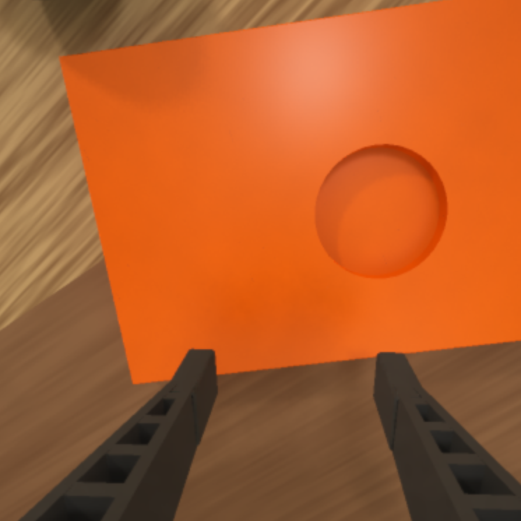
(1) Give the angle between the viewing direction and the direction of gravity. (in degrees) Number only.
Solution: 10
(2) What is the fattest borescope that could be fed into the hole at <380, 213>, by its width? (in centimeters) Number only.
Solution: 4.9
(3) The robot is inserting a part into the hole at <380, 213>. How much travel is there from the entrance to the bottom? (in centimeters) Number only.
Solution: 0.8
